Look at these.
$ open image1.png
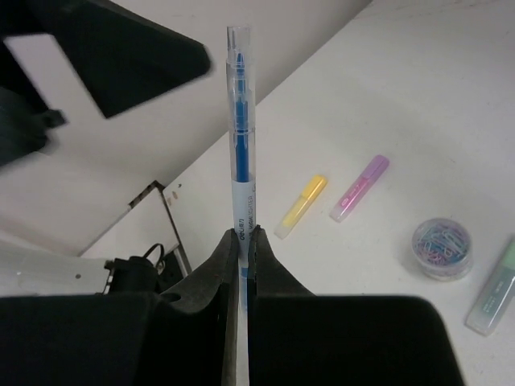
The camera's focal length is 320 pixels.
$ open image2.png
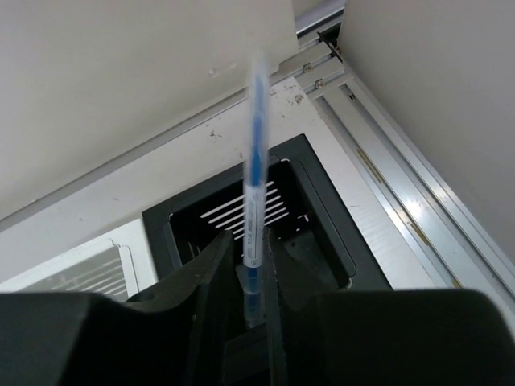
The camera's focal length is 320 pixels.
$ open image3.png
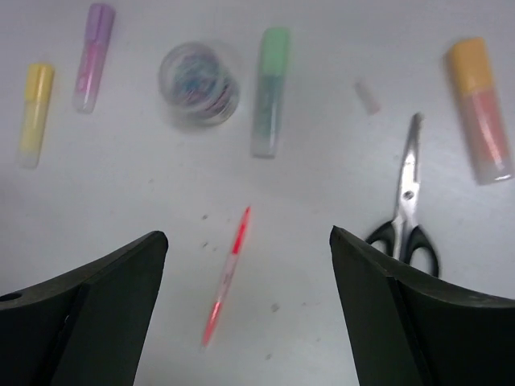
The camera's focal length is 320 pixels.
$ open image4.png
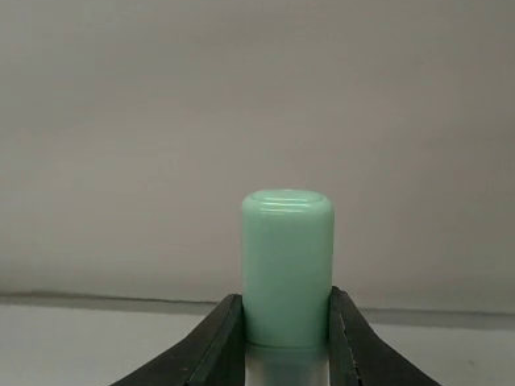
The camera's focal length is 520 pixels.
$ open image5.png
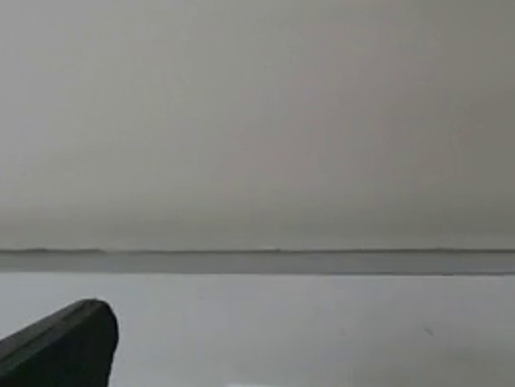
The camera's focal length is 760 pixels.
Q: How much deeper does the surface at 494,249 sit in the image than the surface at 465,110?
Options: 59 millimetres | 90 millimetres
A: 59 millimetres
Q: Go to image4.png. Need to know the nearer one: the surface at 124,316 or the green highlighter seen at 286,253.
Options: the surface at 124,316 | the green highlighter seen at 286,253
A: the green highlighter seen at 286,253
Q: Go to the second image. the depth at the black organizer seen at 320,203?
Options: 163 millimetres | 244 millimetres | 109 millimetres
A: 163 millimetres
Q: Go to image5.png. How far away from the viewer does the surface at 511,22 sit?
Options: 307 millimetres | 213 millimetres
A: 307 millimetres
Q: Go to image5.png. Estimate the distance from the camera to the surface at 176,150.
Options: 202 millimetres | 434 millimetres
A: 434 millimetres
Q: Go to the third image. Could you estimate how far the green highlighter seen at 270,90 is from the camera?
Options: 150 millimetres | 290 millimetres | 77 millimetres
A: 290 millimetres
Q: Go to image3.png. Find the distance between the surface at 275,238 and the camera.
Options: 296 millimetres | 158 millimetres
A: 296 millimetres
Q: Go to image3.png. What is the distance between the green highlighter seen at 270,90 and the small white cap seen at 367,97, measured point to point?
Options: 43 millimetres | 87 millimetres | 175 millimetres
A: 87 millimetres
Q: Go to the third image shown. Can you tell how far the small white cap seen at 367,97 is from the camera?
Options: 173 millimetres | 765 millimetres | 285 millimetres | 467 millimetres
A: 285 millimetres
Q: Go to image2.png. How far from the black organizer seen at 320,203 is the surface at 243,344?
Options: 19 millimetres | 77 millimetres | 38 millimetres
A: 77 millimetres
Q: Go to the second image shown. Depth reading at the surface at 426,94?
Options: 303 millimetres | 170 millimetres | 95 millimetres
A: 303 millimetres
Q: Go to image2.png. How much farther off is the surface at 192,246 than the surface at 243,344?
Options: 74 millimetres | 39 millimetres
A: 39 millimetres
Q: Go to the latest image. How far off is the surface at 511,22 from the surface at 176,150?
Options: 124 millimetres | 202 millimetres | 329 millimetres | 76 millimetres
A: 202 millimetres
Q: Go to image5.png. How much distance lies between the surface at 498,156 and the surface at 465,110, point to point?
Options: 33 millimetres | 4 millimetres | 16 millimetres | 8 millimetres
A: 33 millimetres
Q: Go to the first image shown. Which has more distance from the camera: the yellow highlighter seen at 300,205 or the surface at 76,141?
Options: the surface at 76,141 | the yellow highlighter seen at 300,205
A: the surface at 76,141
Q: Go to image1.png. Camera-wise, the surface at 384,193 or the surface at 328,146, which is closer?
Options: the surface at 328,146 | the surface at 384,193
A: the surface at 384,193
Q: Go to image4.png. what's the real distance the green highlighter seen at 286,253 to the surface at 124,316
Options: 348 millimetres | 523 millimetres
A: 523 millimetres
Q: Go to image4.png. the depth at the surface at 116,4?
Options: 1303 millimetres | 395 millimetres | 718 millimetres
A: 395 millimetres
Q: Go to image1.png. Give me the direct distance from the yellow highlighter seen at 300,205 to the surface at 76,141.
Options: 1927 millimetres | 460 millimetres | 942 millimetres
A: 460 millimetres
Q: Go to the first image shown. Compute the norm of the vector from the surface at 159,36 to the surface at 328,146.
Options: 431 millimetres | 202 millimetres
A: 431 millimetres
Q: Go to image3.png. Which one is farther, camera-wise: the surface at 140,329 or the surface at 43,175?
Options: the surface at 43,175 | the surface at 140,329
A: the surface at 43,175
